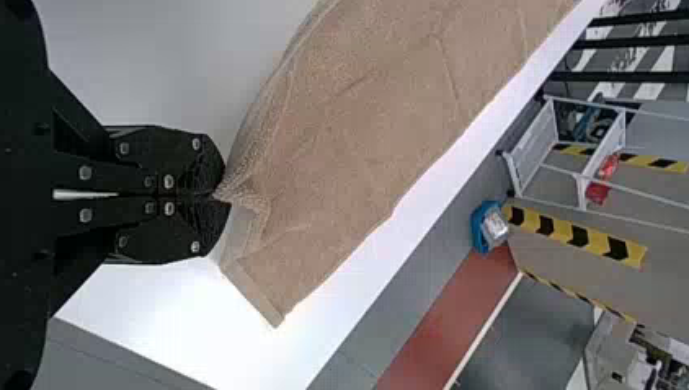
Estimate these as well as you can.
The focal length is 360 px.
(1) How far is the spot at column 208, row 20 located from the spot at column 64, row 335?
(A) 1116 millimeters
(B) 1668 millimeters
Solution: (A)
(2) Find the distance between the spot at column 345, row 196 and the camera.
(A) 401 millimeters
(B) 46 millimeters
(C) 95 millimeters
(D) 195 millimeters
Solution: (A)
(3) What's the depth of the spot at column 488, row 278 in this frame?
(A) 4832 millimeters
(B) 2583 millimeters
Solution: (B)
